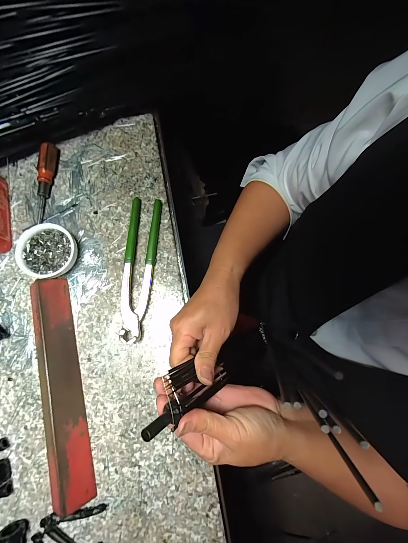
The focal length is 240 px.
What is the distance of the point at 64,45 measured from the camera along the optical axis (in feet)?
0.981

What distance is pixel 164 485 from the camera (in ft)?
0.920

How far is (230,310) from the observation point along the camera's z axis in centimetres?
25.7

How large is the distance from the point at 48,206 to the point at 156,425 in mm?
335

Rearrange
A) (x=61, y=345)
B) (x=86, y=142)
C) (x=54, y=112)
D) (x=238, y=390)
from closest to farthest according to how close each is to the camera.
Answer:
(x=238, y=390) → (x=61, y=345) → (x=54, y=112) → (x=86, y=142)

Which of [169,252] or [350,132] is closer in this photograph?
[350,132]

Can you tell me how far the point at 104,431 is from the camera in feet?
0.960

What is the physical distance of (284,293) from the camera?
0.339m

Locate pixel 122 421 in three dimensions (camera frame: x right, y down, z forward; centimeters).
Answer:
(-9.9, 18.2, 29.5)

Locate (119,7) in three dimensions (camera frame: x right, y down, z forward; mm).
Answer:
(-99, -310, 285)

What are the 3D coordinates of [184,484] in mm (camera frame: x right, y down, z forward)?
(-23, 247, 282)

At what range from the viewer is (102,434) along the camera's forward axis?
0.292m

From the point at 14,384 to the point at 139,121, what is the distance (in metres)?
0.416

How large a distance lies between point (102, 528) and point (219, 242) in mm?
354

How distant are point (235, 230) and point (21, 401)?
0.342 meters

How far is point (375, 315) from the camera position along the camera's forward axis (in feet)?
0.718

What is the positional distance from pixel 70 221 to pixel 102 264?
0.276ft

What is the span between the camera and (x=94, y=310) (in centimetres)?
32.5

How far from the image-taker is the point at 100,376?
0.306m

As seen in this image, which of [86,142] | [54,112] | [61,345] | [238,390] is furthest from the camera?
[86,142]

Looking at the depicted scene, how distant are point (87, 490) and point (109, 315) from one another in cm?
19.4

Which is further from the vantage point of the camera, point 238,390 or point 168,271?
point 168,271
